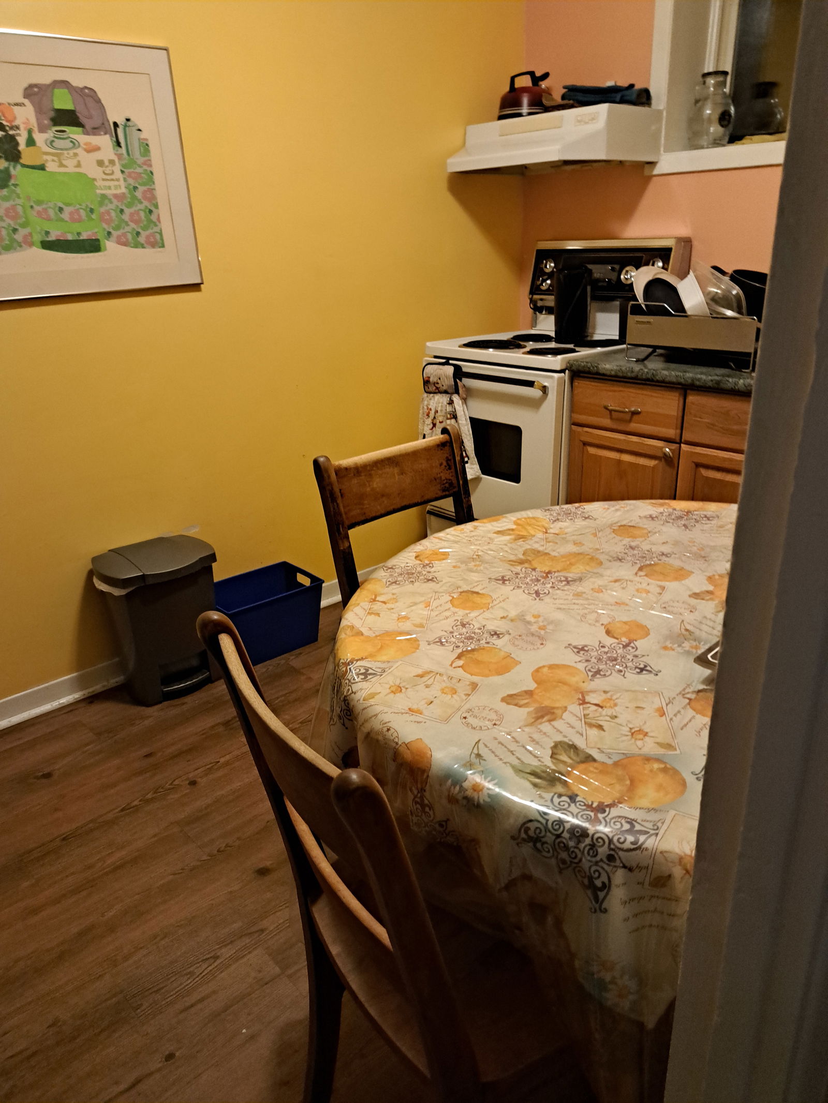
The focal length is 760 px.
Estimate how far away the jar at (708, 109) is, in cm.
232.1
